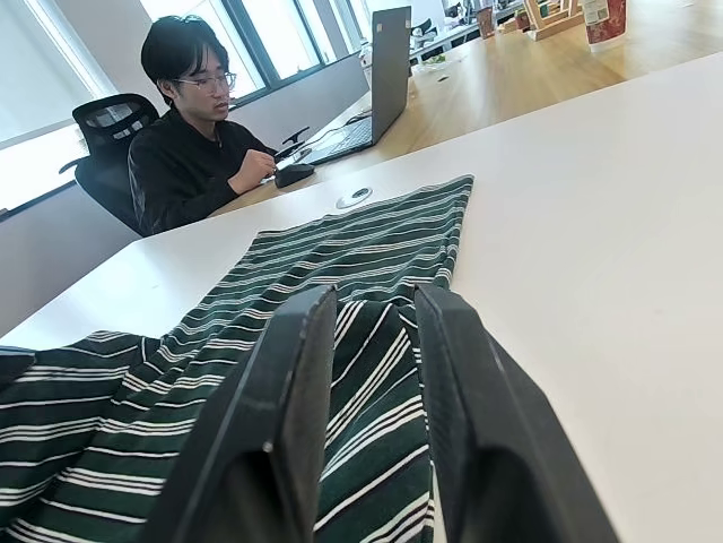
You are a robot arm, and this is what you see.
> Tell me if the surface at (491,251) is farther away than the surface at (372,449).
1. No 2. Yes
2. Yes
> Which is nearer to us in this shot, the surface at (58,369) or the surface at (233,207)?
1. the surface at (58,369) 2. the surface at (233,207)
1. the surface at (58,369)
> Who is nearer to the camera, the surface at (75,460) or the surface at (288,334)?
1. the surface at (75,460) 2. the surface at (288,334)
2. the surface at (288,334)
